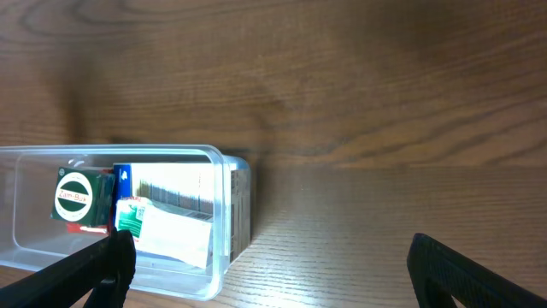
Please tell me the depth of the spot at (261, 72) as seen from the camera. Round it.

Approx. 13 in

How far is the spot at (198, 110) from where the picture was taken? Round it.

Approx. 14 in

camera to the spot at (395, 287) longer than camera to the spot at (261, 99)? Reply YES or NO.

NO

